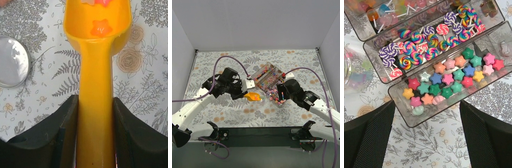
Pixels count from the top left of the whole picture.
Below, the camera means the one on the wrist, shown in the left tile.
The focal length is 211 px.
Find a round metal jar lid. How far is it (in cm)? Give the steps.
Position in the image: (5, 62)
Opposite edges: (5, 36), (5, 87)
Size in the image = 87 − 36 = 51 px
Real size ≈ 8.7 cm
Depth = focal length × real size / size in the image = 211 × 8.7 / 51 = 36.0 cm
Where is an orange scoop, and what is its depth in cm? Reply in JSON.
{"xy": [98, 51], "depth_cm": 15.1}
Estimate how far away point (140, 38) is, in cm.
32.2
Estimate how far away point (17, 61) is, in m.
0.351
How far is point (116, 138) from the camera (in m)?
0.094
